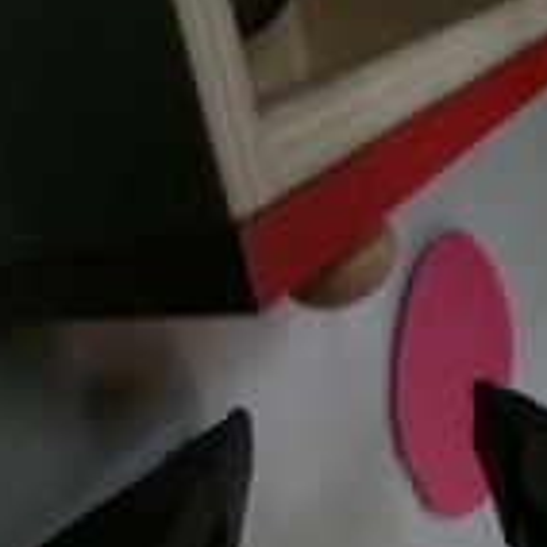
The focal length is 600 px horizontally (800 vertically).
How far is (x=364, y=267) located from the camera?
0.107 meters

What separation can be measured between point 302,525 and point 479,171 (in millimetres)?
143

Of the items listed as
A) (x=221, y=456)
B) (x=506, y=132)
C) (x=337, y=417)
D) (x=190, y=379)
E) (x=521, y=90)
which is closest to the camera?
(x=521, y=90)

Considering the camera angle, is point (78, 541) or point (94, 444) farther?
point (94, 444)

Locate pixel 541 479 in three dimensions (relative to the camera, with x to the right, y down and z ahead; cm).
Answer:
(4.8, 2.8, 10.2)

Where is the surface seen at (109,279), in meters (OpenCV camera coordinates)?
(-0.017, 0.001, 0.066)

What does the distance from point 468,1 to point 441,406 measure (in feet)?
0.379

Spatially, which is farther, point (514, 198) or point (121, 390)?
point (514, 198)

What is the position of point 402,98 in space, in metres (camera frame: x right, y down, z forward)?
(0.014, -0.014, 0.063)

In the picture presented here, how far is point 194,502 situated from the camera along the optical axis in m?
0.102

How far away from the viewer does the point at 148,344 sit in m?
0.143

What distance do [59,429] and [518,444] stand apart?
0.305 ft

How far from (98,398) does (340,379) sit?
7.7 centimetres

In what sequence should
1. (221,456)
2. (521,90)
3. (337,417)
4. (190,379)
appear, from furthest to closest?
(337,417)
(190,379)
(221,456)
(521,90)

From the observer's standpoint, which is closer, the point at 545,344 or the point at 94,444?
the point at 94,444

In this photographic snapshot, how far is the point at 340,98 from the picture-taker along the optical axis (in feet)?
0.186

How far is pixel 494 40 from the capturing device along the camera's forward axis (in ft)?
0.256

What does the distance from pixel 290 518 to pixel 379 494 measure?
0.129ft

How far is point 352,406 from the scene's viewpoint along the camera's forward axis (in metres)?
0.187

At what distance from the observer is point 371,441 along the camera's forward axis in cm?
19.3

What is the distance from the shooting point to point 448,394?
216 millimetres

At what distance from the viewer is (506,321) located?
0.809 feet
